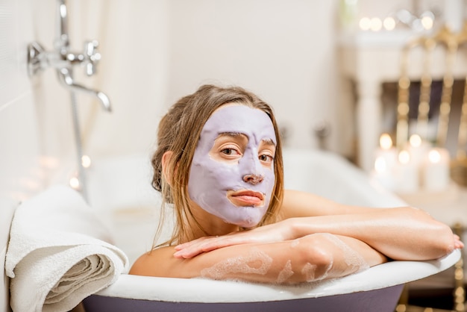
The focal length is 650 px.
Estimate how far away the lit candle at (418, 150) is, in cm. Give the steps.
Endpoints: (423, 139), (412, 162)
Actual size ≈ 10.1 cm
Size in pixels = sqrt((423 - 412)^2 + (162 - 139)^2) = 25 px
Distance = focal length * actual size / size in pixels = 650 * 10.1 / 25 = 262.6 cm
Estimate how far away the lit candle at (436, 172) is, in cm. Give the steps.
Endpoints: (436, 147), (436, 191)
Actual size ≈ 17.1 cm
Size in pixels = 191 - 147 = 44 px
Distance = focal length * actual size / size in pixels = 650 * 17.1 / 44 = 252.6 cm
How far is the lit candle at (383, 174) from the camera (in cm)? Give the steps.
Endpoints: (381, 155), (384, 187)
Actual size ≈ 12.4 cm
Size in pixels = sqrt((384 - 381)^2 + (187 - 155)^2) = 32 px
Distance = focal length * actual size / size in pixels = 650 * 12.4 / 32 = 251.9 cm
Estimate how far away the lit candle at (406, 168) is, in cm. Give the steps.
Endpoints: (404, 149), (407, 193)
Actual size ≈ 17.2 cm
Size in pixels = sqrt((407 - 404)^2 + (193 - 149)^2) = 44 px
Distance = focal length * actual size / size in pixels = 650 * 17.2 / 44 = 254.1 cm
